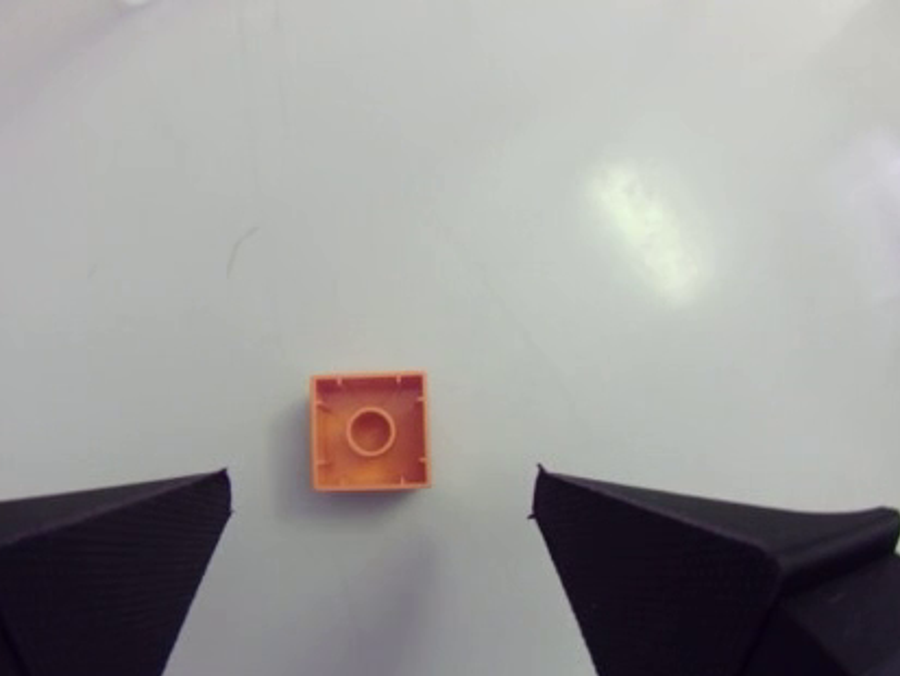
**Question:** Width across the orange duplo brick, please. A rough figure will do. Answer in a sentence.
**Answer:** I'd say 32 mm.

